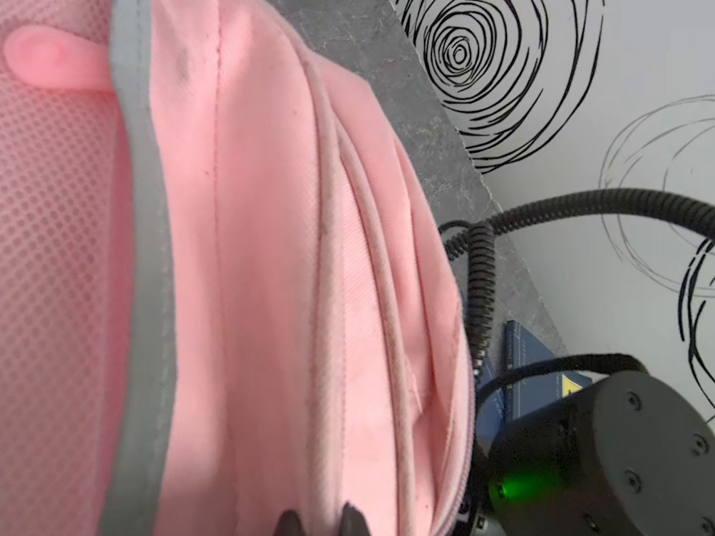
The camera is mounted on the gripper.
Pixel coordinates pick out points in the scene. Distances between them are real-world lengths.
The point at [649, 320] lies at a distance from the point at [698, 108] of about 0.23 m.
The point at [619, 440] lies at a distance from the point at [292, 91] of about 0.14 m.
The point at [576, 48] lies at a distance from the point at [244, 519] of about 0.59 m.
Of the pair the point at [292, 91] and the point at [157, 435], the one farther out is the point at [292, 91].
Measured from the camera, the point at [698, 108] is 0.50 m away.
